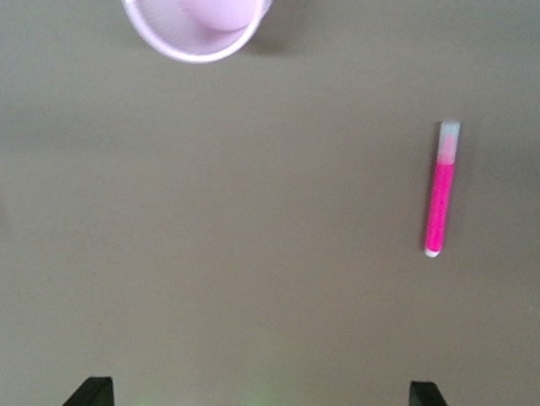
> From where this photo was taken, how far away is the point at <107, 30>? Answer in metres.
0.43 metres.
> Work out how far the point at <330, 36> is from the camera's viewpoint. Answer in metres.
0.41 metres.
> Which sits in front relative to the camera, the point at <208, 335> or the point at <240, 133>?
The point at <240, 133>.
> Estimate the distance from the camera to the point at <175, 98>. Answer in metres.
0.45 metres.
> Distance of the point at <98, 175> from the lens? Answer in metres.
0.49 metres.
> What's the z-distance of the point at <424, 66> from the camera? Answer in metres.
0.41 metres.
> need distance the point at <330, 36> to the point at <424, 66>
Answer in metres.
0.08 metres.
